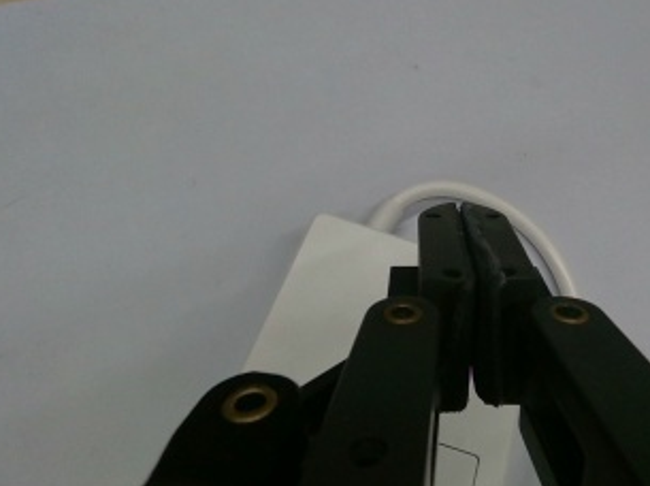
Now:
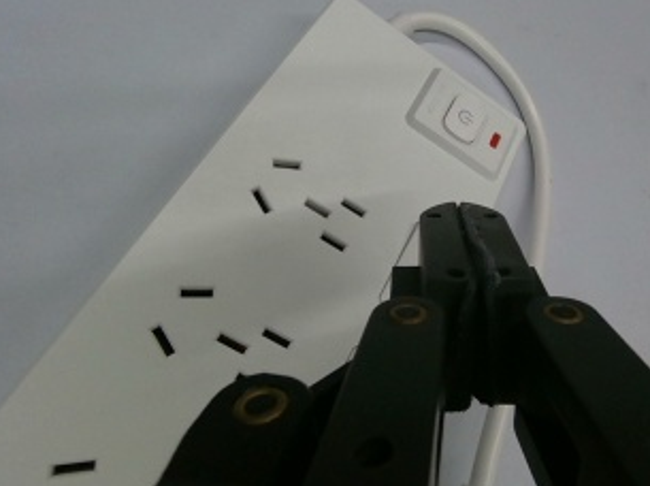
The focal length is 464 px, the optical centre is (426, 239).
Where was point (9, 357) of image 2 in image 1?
out of view
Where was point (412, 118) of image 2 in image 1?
hidden
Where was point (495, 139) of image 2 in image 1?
hidden
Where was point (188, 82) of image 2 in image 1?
[206, 336]
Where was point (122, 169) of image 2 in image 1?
[158, 446]
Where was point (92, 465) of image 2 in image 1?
out of view
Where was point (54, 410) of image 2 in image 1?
out of view
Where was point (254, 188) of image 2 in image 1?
hidden
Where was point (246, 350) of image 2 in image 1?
out of view
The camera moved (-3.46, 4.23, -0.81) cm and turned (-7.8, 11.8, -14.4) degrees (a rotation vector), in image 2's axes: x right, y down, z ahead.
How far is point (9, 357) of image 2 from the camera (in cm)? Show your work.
Match in image 1: out of view, so can't triangulate
Depth ≈ 11.9 cm
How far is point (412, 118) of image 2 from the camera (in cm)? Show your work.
Match in image 1: hidden, so can't triangulate
Depth ≈ 15.9 cm
